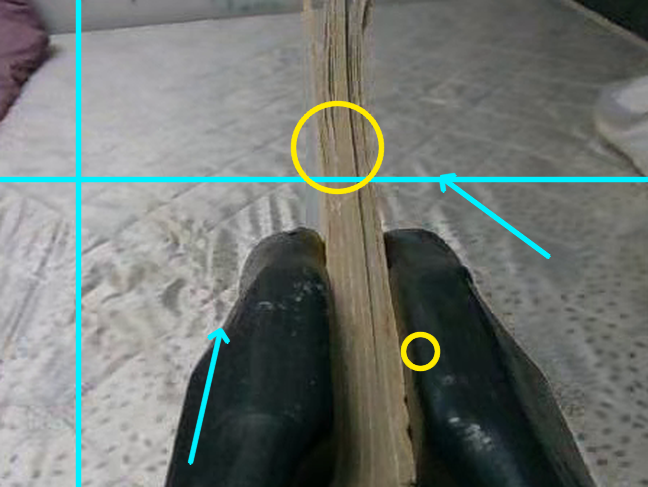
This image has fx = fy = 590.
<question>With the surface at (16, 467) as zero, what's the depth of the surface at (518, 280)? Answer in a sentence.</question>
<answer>From the camera, the surface at (518, 280) is more distant than the surface at (16, 467) by 15.1 centimetres.</answer>
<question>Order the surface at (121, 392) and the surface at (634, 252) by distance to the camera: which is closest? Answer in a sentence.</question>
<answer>Depth-wise, of the surface at (121, 392) and the surface at (634, 252), the nearer is the surface at (121, 392).</answer>
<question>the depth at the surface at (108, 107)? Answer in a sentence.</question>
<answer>The distance from the camera to the surface at (108, 107) is 103.5 centimetres.</answer>
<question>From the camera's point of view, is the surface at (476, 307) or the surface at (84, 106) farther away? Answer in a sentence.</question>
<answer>When the surface at (84, 106) and the surface at (476, 307) are compared by camera distance, the farther is the surface at (84, 106).</answer>
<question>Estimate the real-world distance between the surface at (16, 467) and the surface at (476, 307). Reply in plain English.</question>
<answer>Straight-line distance, the surface at (16, 467) to the surface at (476, 307): 53.3 centimetres.</answer>
